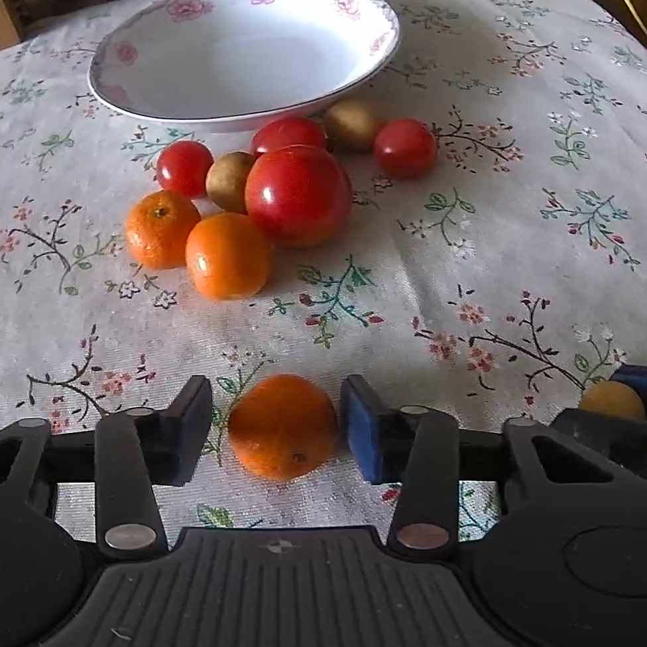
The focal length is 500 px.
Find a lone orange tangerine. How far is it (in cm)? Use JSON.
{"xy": [282, 425], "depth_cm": 12.6}
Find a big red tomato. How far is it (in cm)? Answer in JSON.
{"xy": [297, 195], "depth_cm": 17.8}
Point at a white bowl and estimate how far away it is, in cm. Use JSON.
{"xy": [244, 48], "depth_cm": 29.0}
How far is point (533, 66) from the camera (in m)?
0.260
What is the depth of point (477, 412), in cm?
15.3
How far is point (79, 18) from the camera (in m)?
0.381
